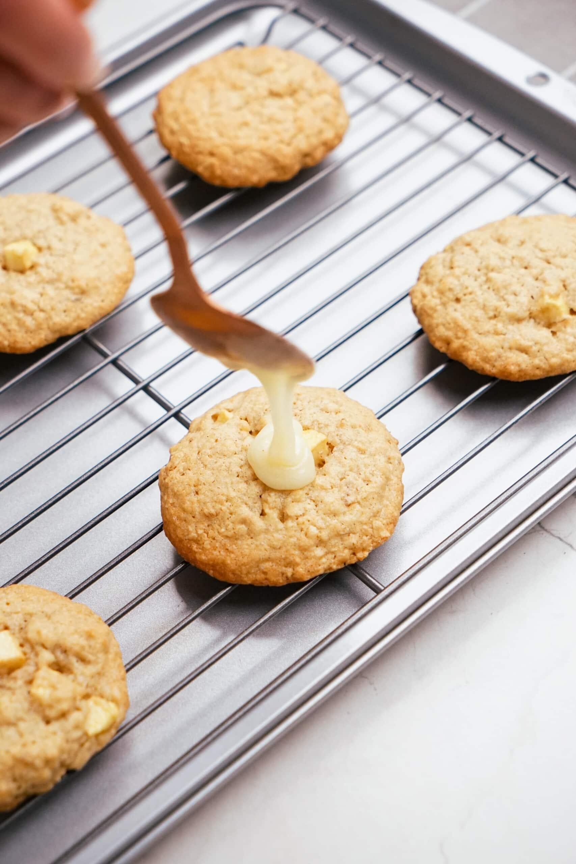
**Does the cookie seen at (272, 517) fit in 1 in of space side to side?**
Nope.

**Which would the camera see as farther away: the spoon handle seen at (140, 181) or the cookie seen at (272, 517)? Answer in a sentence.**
That would be the cookie.

